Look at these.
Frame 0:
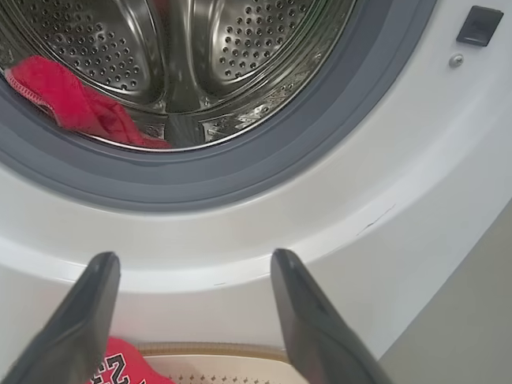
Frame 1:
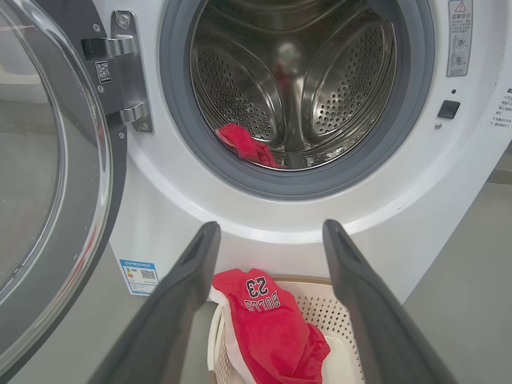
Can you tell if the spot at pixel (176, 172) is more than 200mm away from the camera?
yes
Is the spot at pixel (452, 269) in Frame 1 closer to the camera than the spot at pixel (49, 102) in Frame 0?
no
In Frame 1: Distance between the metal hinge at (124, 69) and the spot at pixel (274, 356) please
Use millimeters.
~475mm
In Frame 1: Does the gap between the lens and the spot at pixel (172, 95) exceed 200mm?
yes
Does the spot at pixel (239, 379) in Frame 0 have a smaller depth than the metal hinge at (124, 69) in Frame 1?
no
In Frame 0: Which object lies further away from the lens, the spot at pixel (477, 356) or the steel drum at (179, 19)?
the spot at pixel (477, 356)
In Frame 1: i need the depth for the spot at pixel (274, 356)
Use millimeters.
~424mm
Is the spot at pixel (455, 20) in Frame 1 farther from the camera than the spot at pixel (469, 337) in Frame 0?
no
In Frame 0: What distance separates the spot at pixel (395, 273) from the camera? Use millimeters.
~354mm
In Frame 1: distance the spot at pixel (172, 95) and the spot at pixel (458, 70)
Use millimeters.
~350mm
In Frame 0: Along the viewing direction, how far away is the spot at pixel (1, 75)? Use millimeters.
~264mm
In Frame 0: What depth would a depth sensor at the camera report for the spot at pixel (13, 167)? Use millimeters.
~263mm
